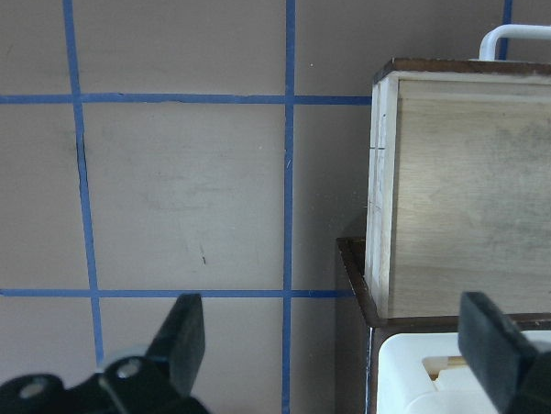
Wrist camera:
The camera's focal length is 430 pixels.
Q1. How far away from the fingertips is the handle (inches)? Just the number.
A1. 11.4

